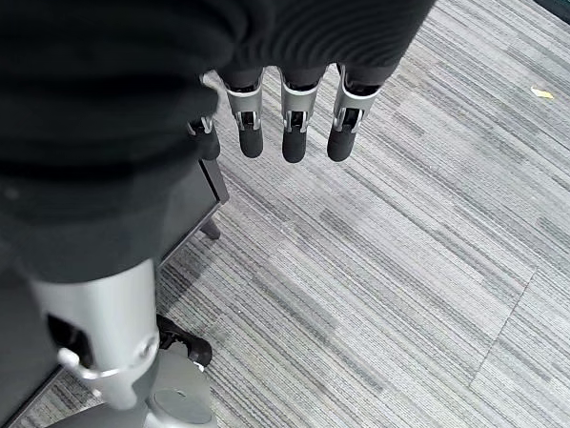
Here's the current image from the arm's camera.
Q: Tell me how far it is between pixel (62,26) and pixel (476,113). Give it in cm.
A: 87.7 cm.
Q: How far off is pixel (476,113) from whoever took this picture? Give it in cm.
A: 75.1 cm.
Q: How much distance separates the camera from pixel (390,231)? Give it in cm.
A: 64.3 cm.
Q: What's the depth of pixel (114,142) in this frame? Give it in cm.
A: 7.2 cm.
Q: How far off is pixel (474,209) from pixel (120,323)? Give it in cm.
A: 73.5 cm.
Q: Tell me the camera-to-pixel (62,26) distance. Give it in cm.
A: 5.5 cm.
